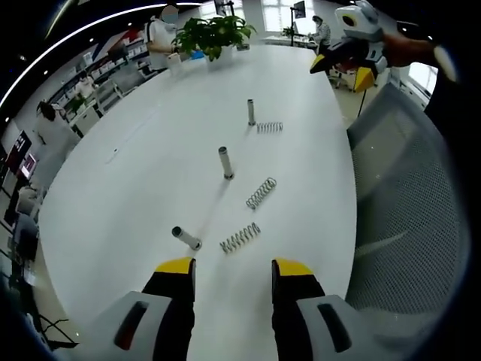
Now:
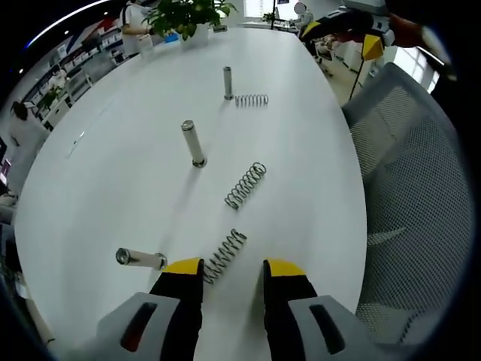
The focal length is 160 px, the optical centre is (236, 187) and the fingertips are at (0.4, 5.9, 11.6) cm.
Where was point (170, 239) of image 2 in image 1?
[204, 231]
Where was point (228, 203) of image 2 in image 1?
[248, 205]
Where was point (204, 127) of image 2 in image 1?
[232, 148]
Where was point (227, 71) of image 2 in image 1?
[250, 103]
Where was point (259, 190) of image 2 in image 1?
[271, 197]
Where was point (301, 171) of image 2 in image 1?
[305, 184]
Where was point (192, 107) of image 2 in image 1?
[220, 127]
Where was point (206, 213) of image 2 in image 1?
[232, 211]
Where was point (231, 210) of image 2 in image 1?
[250, 210]
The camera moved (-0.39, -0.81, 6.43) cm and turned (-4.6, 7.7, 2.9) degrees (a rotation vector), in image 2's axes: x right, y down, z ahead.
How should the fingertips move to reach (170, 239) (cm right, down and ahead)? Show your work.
Same point in image 1: (204, 231)
Lens distortion: too large to triangulate
Estimated depth ≈ 13.9 cm
Right of the camera ≈ -6.4 cm
Down from the camera ≈ 5.0 cm
From the fingertips = (right, down, depth) − fingertips = (-6.4, 5.0, 13.9) − (0.4, 5.9, 11.6) = (-6.8, -0.9, 2.3) cm
Between the fingers? no
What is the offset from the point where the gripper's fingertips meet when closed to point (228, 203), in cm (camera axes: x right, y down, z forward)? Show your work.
Same point in image 1: (248, 205)
Lens distortion: small
Without the rotation = (248, 205) rotated by (4.6, -7.7, -2.9) degrees = (227, 192)
Disparity in y = 192 − 203 = -11 px
Pixels from centre = 192 − 187 = 5 px
Depth = (focal length × move down − pixels from centre × move ahead) / disparity = (160 × (-0.81) − 5 × 6.43) / (-11) = (-129.6 − 32.15) / (-11) = -161.75 / (-11) = 14.7 cm
Right of the camera = (x − centre x) × depth / focal length = (228 − 236) × 14.7 / 160 = -0.7 cm
Down from the camera = (y − centre y) × depth / focal length = (203 − 187) × 14.7 / 160 = 1.5 cm
From the fingertips = (right, down, depth) − fingertips = (-0.7, 1.5, 14.7) − (0.4, 5.9, 11.6) = (-1.1, -4.4, 3.1) cm
Between the fingers? no
